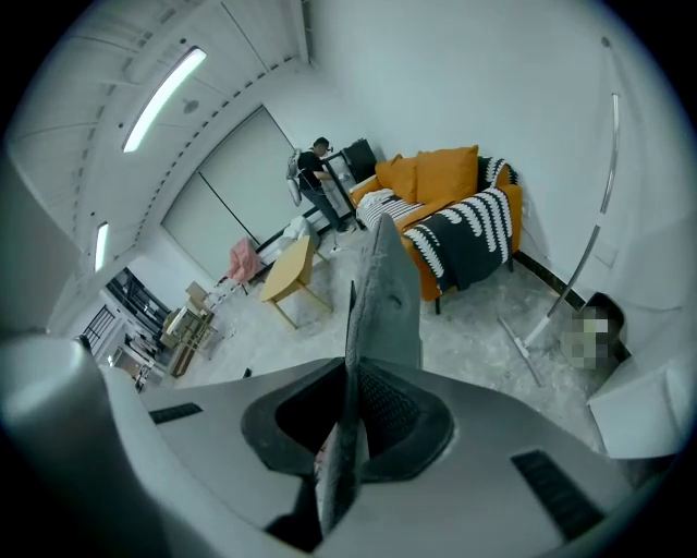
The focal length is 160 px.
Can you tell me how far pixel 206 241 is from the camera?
117.95 inches

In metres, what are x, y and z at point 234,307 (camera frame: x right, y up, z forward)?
(-2.303, -0.563, 2.950)

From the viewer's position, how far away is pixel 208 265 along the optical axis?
332.5cm

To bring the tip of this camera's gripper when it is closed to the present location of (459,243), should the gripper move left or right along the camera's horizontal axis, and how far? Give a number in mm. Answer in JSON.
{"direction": "right", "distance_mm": 450}

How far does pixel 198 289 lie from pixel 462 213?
5.223 m

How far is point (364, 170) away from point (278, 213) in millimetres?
1875

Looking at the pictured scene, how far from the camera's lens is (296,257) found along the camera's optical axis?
4.901 feet

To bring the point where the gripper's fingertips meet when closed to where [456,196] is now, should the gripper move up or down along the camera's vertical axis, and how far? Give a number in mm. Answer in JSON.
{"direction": "up", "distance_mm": 482}

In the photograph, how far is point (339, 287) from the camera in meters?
1.602

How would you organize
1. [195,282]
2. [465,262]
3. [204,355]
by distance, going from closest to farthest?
[465,262] < [204,355] < [195,282]

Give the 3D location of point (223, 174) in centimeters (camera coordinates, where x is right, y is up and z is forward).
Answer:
(-232.6, 197.7, 234.2)

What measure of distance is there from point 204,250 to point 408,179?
169.34 inches

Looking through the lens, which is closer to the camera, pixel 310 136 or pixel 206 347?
pixel 310 136

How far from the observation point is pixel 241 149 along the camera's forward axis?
2169mm

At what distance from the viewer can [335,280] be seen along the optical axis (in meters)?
1.719

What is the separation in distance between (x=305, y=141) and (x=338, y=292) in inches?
96.94

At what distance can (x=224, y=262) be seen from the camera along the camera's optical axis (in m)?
3.350

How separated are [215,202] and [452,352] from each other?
4165 mm

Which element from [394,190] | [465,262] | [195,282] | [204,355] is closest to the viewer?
[465,262]

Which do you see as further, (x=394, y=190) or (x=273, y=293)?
(x=394, y=190)

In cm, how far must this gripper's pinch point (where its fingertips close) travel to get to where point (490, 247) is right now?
82.5

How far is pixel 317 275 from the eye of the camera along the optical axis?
2013 millimetres

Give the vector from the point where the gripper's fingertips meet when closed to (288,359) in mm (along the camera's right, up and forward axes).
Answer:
(-495, -610, 1158)

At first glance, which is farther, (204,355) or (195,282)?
(195,282)

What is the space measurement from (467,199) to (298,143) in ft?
9.139

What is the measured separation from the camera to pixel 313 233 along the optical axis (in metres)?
2.636

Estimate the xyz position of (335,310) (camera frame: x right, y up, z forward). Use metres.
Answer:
(-0.102, -0.257, 1.397)
